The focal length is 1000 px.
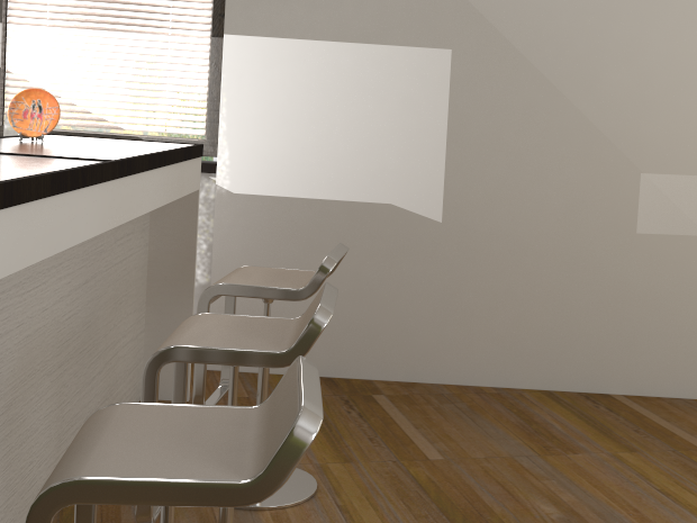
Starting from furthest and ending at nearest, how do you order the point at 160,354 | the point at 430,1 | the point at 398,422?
1. the point at 430,1
2. the point at 398,422
3. the point at 160,354

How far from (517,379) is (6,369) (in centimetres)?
288

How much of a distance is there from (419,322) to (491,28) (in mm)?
1478

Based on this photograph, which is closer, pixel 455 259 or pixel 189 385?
pixel 189 385

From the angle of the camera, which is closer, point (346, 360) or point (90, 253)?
point (90, 253)

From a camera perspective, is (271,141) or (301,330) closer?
(301,330)

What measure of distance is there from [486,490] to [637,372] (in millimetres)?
1683

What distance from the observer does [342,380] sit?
4953 mm

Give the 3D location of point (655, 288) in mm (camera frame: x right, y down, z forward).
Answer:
(1532, 136, 4901)

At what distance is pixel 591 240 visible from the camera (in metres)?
4.87

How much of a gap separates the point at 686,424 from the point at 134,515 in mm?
2578

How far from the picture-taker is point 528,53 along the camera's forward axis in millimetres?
4743

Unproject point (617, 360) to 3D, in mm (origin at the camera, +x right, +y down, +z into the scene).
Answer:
(1350, 497, 4960)

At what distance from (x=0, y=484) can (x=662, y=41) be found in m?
3.55

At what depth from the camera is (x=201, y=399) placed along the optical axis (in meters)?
3.31

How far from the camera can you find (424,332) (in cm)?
496

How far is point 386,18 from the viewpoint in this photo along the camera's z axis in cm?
473

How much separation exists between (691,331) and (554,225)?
88 cm

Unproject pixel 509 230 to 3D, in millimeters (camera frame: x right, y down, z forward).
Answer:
(795, -155, 4874)

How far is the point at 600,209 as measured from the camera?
4848 millimetres

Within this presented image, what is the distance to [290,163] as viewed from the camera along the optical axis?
15.9 ft

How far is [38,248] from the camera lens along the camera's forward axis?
226 centimetres

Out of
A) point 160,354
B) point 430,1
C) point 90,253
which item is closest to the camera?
point 160,354
